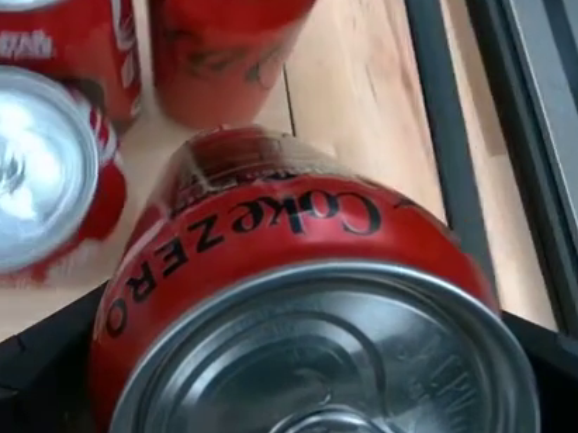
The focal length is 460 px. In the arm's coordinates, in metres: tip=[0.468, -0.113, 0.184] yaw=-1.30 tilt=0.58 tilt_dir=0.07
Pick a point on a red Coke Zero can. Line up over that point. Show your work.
Red Coke Zero can: pixel (293, 312)
Where the gripper would land: (278, 293)
Offset right in the picture ≈ -0.010 m (as if seen from straight overhead; perspective puts the point's pixel right of the landing spot)
Offset up in the picture ≈ -0.005 m
Picture right, in the arm's axes = (cos(yaw), sin(yaw)) = (cos(-1.30), sin(-1.30)) = (0.267, -0.964)
Picture up, in the arm's axes = (-sin(yaw), cos(yaw)) = (0.964, 0.267)
Move = offset right · picture right + offset up · picture up = -0.010 · (0.267, -0.964) + (-0.005) · (0.964, 0.267) = (-0.007, 0.008) m
New position = tip + move = (0.468, -0.113) + (-0.007, 0.008) = (0.461, -0.105) m
Distance to move = √((-0.007)² + 0.008²) = 0.011 m
Already lined up (within 0.02 m)? 0.011 < 0.02, so yes
